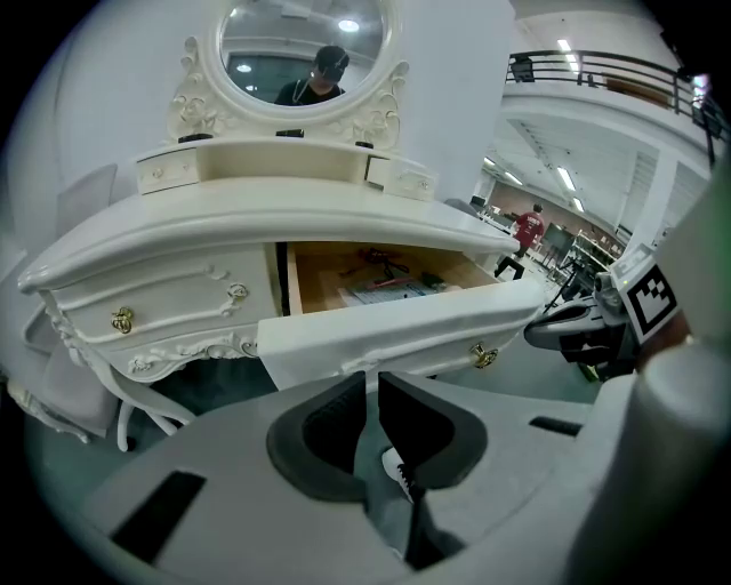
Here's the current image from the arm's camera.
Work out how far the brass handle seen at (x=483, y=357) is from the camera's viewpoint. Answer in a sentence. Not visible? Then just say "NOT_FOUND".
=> From where the picture was taken, the brass handle seen at (x=483, y=357) is about 156 mm away.
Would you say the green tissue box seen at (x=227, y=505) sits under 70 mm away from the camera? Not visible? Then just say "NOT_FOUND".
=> NOT_FOUND
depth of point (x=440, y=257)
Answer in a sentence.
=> The z-distance from the camera to point (x=440, y=257) is 353 mm.
